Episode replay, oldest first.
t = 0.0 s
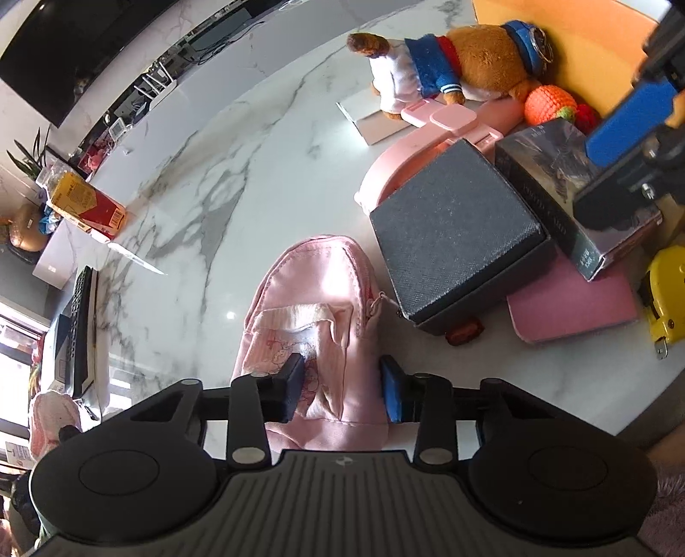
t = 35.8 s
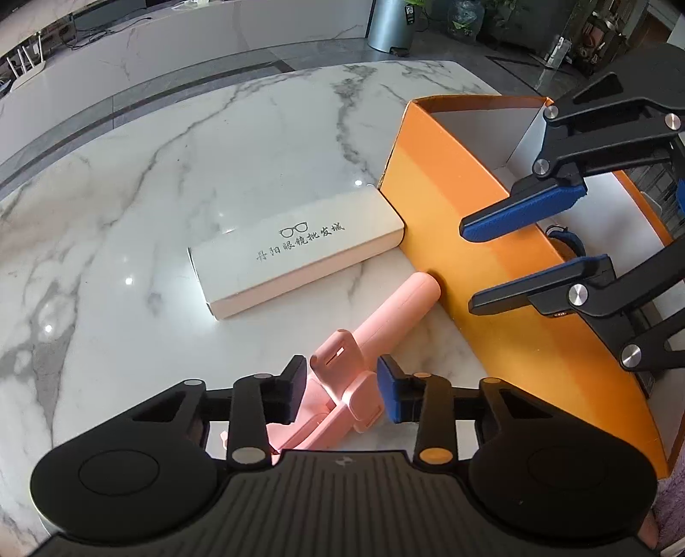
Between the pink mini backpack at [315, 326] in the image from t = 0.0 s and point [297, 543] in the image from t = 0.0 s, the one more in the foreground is point [297, 543] in the image from t = 0.0 s.
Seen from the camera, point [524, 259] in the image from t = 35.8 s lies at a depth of 15 cm.
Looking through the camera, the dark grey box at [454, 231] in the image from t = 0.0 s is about 14 cm away.
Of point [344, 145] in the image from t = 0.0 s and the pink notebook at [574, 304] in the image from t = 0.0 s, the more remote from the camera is point [344, 145] in the image from t = 0.0 s.
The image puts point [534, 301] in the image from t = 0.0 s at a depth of 13 cm.
